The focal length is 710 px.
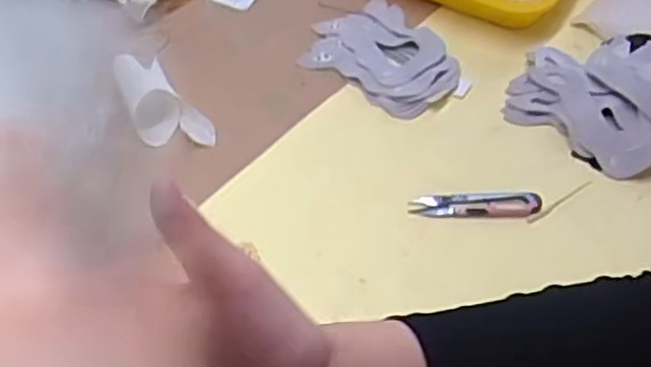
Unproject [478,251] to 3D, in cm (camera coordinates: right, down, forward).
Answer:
(11.7, 5.2, 55.0)

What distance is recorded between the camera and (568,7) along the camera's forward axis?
0.70m

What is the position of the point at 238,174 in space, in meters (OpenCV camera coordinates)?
(-0.074, -0.008, 0.599)

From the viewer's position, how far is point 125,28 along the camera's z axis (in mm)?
715

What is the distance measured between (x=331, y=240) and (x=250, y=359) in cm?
26.9

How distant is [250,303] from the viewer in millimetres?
288

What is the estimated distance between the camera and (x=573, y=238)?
554 mm

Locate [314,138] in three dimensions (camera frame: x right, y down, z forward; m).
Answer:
(-0.010, -0.040, 0.620)

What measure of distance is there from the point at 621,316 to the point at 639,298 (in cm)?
2.0

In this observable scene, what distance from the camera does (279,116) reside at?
636 millimetres

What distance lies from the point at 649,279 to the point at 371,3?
15.57 inches

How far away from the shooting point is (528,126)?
611 millimetres

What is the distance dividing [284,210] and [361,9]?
0.25 m

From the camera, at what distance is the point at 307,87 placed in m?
0.66

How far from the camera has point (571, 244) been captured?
1.811 feet

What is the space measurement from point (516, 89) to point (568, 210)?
12.8cm

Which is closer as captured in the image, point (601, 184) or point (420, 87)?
point (601, 184)

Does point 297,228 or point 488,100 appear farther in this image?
point 488,100

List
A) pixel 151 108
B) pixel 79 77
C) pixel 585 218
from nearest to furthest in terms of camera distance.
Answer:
pixel 585 218 < pixel 151 108 < pixel 79 77

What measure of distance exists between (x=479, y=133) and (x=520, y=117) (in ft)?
0.12

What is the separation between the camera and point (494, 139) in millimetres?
614

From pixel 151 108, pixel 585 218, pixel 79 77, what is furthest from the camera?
pixel 79 77

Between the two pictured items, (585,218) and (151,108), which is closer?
(585,218)
